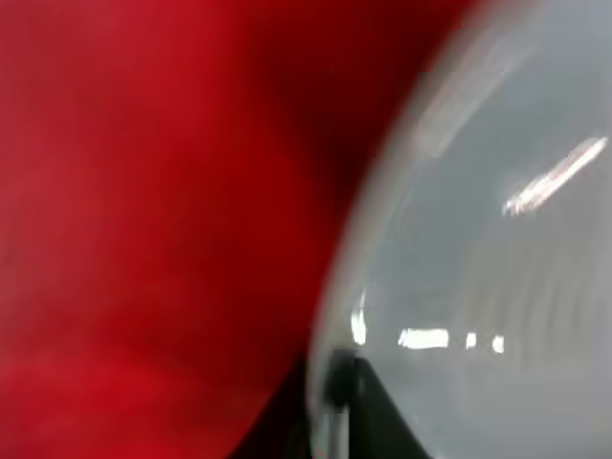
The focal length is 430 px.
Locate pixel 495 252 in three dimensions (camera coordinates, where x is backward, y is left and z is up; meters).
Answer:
(-0.095, -0.043, -0.005)

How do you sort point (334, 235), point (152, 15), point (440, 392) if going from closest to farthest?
1. point (152, 15)
2. point (334, 235)
3. point (440, 392)

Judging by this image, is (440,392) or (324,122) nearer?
(324,122)

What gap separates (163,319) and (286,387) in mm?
27

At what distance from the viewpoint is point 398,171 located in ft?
0.270

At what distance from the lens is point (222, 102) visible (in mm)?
72

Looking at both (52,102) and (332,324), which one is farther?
(332,324)

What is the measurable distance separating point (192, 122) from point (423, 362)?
0.076 metres

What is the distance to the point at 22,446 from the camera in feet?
0.301

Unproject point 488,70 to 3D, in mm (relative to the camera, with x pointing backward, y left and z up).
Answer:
(-78, -34, 30)

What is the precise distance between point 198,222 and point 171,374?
0.034 metres

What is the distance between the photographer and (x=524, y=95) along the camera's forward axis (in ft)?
0.266

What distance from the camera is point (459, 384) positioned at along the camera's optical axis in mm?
111

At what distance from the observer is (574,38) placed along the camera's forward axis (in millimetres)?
79

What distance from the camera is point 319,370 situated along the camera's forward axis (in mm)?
97

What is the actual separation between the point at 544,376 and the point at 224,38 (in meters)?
0.117

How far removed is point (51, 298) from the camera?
0.079 metres

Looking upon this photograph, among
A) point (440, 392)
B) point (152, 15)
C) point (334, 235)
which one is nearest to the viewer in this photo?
point (152, 15)

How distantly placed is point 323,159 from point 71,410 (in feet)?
0.235

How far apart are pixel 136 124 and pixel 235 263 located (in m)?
0.030

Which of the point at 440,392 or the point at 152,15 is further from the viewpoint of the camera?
the point at 440,392

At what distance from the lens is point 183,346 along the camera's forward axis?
0.291 feet

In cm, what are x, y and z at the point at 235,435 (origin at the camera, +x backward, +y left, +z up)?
(-10.3, 1.6, -4.8)
